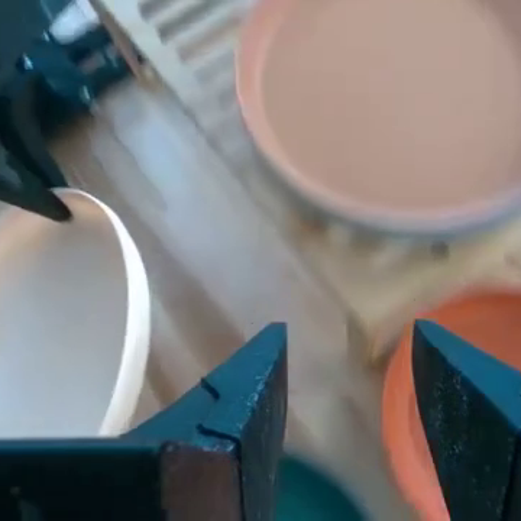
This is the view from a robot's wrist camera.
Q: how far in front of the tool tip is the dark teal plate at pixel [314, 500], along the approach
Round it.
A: 7 inches.
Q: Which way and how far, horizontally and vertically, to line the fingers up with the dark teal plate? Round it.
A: Left: 0 inches and down: 9 inches.
